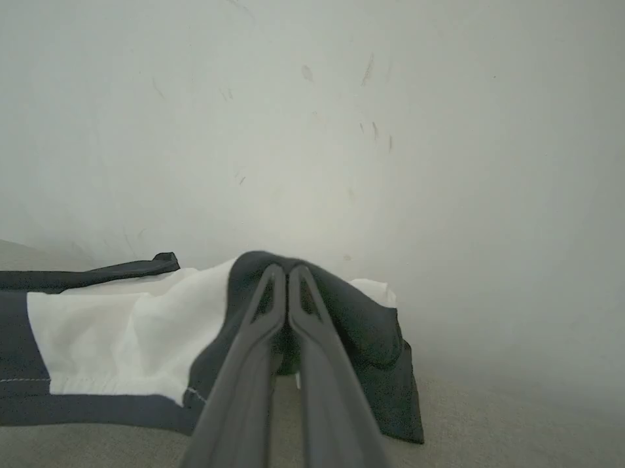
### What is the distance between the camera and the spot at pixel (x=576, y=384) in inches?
14.8 inches

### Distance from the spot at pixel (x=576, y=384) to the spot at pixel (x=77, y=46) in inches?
27.8 inches

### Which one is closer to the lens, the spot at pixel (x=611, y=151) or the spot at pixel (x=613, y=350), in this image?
the spot at pixel (x=611, y=151)

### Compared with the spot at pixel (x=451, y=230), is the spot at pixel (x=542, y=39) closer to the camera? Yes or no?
yes

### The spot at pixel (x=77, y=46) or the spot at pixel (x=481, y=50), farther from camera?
the spot at pixel (x=77, y=46)

